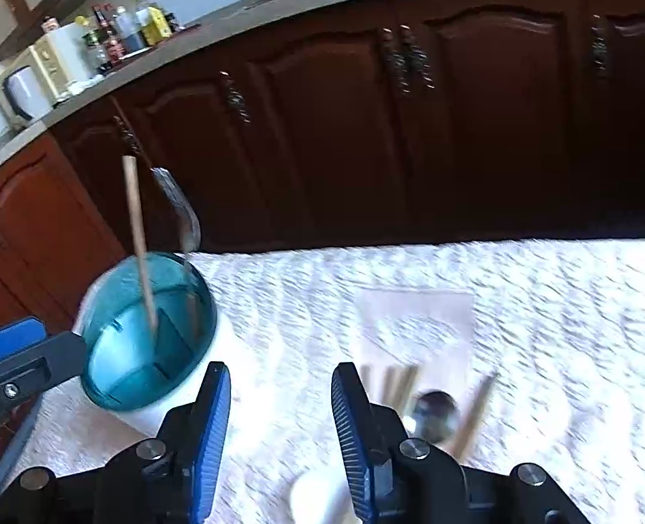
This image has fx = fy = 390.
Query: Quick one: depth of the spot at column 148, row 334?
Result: About 11.7 inches.
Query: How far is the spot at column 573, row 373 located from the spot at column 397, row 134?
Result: Around 28.0 inches.
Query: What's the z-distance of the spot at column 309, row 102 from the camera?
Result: Depth: 33.8 inches.
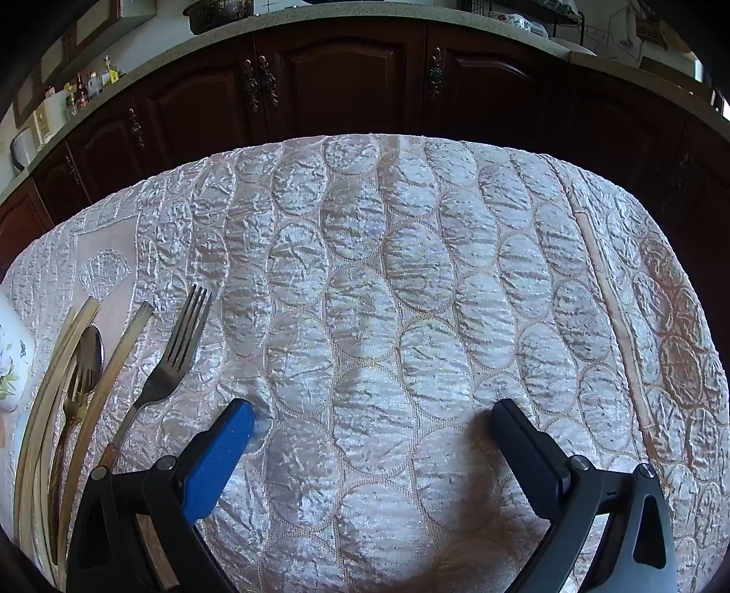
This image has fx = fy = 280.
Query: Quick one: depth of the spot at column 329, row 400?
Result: About 4.2 inches.
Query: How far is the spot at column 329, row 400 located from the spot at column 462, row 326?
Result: Around 2.6 inches.
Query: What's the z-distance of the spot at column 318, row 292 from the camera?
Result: Depth: 5.1 inches.
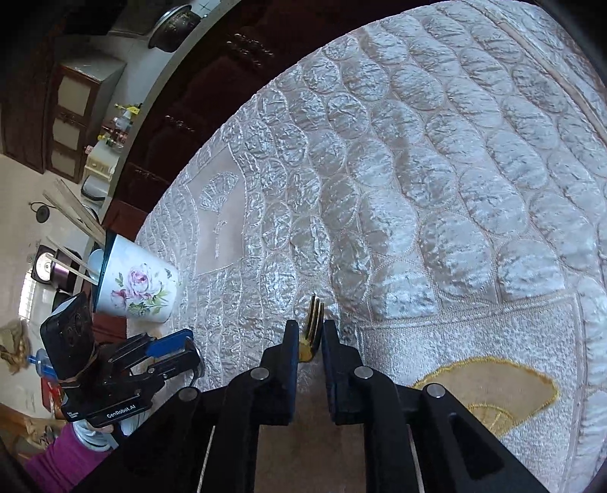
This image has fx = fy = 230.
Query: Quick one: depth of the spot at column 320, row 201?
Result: About 6.1 inches.
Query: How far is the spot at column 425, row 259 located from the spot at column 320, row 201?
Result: Around 3.3 inches.
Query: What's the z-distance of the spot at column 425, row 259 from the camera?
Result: Depth: 3.8 inches.
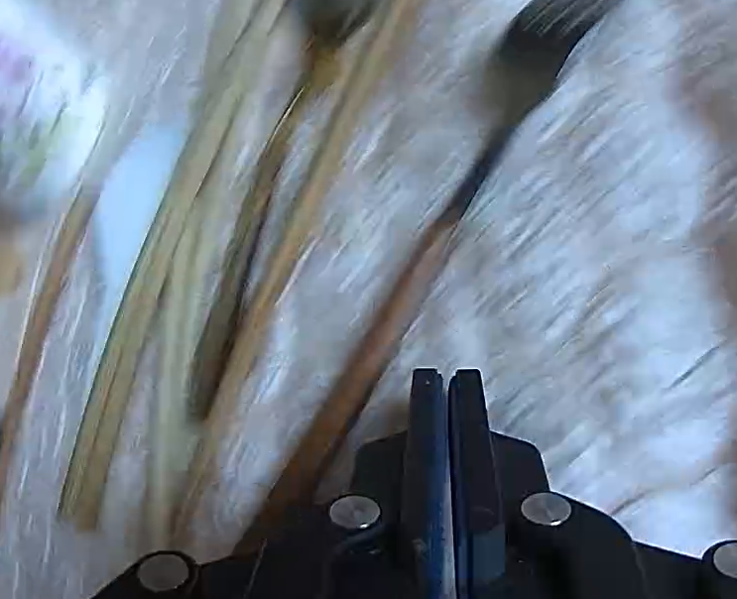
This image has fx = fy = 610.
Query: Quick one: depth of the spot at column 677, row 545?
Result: About 3.8 inches.
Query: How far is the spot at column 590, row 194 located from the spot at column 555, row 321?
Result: Around 1.2 inches.
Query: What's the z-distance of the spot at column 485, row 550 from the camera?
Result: Depth: 3.0 inches.
